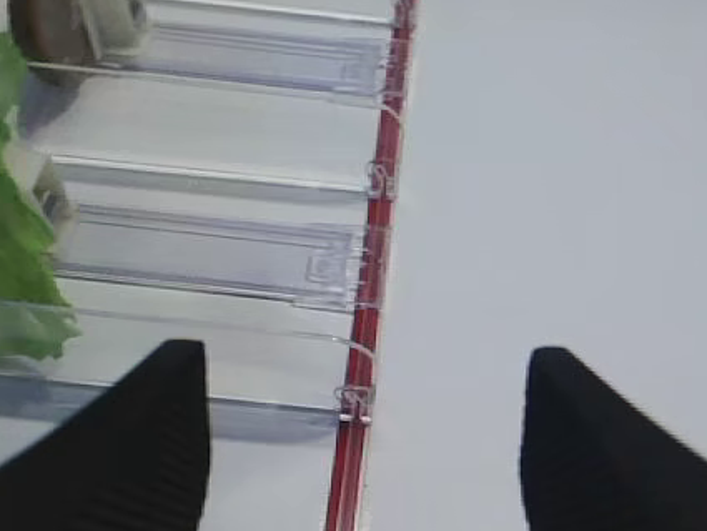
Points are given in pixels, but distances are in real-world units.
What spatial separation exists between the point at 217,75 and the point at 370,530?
0.231m

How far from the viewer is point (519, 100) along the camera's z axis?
15.77 inches

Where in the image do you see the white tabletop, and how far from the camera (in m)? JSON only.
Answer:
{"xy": [622, 92], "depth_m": 0.407}

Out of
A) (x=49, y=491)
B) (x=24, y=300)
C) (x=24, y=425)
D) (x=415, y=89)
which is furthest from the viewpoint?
(x=415, y=89)

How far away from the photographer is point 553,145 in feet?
1.264

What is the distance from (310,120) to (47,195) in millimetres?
126

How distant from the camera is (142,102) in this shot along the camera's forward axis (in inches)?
15.34

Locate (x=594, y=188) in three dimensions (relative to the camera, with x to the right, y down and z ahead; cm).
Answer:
(11.1, -3.5, 37.1)

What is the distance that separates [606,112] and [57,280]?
0.267 meters

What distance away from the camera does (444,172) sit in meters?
0.373

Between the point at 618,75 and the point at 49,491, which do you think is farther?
the point at 618,75

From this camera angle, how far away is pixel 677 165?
381 millimetres

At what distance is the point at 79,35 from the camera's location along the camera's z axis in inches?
14.44

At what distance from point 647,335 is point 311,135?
17.4 centimetres

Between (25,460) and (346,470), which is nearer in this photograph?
(25,460)

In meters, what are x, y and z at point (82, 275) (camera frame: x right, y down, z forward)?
(-0.110, 0.004, 0.335)

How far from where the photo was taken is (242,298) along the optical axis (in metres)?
0.332

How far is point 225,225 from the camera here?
352mm
